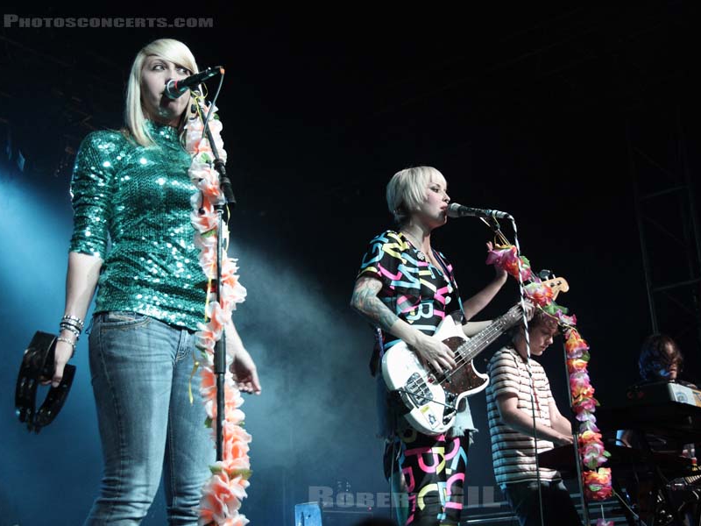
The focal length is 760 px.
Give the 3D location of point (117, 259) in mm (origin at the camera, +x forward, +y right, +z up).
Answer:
(2199, -670, 9)

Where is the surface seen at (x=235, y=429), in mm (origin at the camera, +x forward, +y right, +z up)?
(2114, -320, -461)

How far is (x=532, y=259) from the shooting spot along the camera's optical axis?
869 cm

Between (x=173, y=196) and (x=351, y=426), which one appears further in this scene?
(x=351, y=426)

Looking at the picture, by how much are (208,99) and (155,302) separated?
22.0 feet

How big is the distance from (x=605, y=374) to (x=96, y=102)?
6109mm

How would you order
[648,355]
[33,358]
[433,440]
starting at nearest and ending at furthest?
[33,358] → [433,440] → [648,355]

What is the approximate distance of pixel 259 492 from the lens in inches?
371

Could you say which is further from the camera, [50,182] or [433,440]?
[50,182]

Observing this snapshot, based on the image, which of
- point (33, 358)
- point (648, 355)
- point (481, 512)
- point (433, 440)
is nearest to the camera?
point (33, 358)

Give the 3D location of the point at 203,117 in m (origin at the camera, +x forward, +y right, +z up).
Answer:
(2.45, -0.47, 0.47)

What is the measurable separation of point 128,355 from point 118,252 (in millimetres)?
332

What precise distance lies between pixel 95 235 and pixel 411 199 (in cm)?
193

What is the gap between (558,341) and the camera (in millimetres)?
8422

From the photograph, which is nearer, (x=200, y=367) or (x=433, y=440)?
(x=200, y=367)

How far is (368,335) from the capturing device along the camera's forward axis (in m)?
9.95

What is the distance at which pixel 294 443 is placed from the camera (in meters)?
9.60

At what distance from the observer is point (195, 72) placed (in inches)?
99.1

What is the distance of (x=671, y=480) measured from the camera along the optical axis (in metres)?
4.25

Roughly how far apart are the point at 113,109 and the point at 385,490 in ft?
17.6

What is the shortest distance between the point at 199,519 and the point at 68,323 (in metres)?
0.64

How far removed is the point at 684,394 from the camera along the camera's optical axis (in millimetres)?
3442

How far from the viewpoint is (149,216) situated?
88.9 inches
